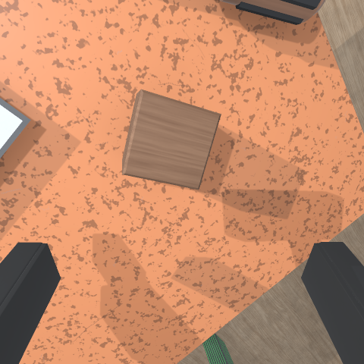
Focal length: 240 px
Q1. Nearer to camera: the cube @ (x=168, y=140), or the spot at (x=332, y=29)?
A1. The cube @ (x=168, y=140).

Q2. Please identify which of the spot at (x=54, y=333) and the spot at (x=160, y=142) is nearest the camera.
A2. The spot at (x=160, y=142).

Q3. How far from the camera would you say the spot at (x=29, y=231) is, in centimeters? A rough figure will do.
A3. About 12 cm.

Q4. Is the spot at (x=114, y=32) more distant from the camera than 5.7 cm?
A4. Yes.

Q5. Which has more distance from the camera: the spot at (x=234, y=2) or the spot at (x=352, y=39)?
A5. The spot at (x=352, y=39).

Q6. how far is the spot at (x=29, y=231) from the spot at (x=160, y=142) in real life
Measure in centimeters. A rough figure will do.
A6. About 8 cm.

